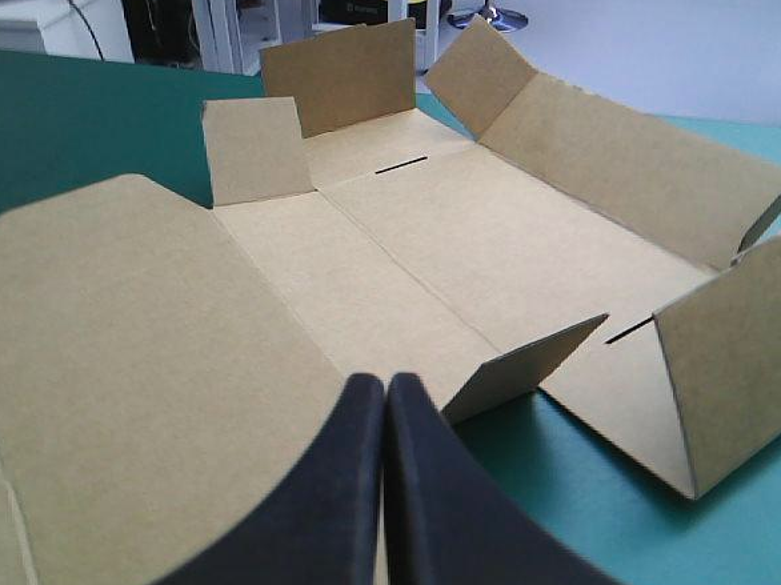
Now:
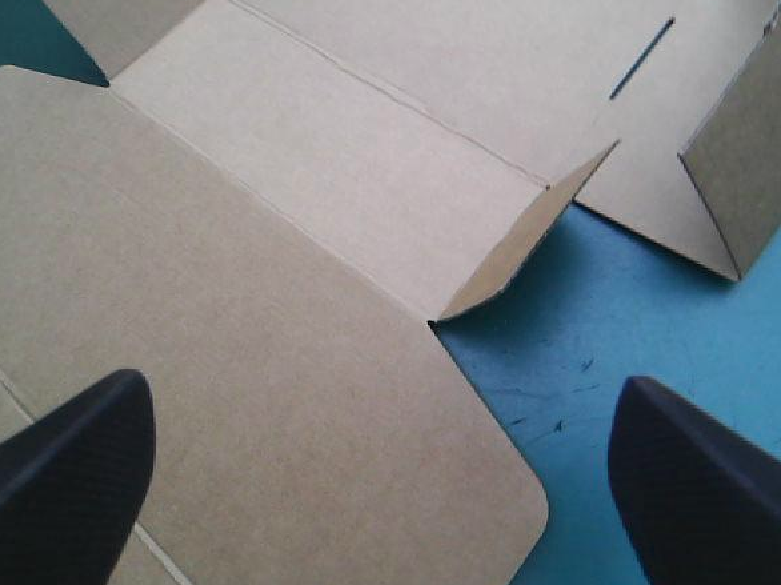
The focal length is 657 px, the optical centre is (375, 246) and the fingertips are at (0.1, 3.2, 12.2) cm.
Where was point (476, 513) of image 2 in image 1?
out of view
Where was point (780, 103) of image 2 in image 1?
[740, 335]
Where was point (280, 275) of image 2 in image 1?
[282, 368]
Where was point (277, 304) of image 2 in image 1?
[268, 391]
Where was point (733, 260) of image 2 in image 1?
[690, 467]
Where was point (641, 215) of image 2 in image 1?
[612, 426]
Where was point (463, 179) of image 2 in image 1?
[465, 356]
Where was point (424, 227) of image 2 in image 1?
[421, 375]
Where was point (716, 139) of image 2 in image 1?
[685, 321]
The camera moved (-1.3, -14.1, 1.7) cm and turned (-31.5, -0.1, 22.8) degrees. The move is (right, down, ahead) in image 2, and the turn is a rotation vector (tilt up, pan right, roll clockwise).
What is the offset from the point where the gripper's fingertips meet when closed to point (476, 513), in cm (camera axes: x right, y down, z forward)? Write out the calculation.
Same point in image 1: out of view, so can't triangulate
Estimated depth ≈ 29.8 cm
Right of the camera = (x − centre x) × depth ÷ focal length = (476 − 375) × 29.8 ÷ 657 = 4.6 cm
Down from the camera = (y − centre y) × depth ÷ focal length = (513 − 246) × 29.8 ÷ 657 = 12.1 cm
Offset = (right, down, depth) − fingertips = (4.6, 12.1, 29.8) − (0.1, 3.2, 12.2) = (4.5, 8.9, 17.6) cm
Between the fingers? no
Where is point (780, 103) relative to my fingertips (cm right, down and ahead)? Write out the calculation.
Same point in image 1: (740, 335)
Lens distortion: small
Corrected for the turn = (740, 335) rotated by (31.5, 0.1, -22.8) degrees = (724, -216)
Shift in y = -216 − 103 = -319 px
Pixels from centre = -216 − 246 = -462 px
Depth = (focal length × move down − pixels from centre × move ahead) ÷ shift = (657 × (-14.1) − (-462) × 1.7) ÷ (-319) = (-9263.7 − (-785.4)) ÷ (-319) = -8478.3 ÷ (-319) = 26.6 cm
Right of the camera ≈ 16.2 cm
Down from the camera ≈ -5.7 cm
Offset = (right, down, depth) − fingertips = (16.2, -5.7, 26.6) − (0.1, 3.2, 12.2) = (16.1, -8.9, 14.4) cm
Between the fingers? no
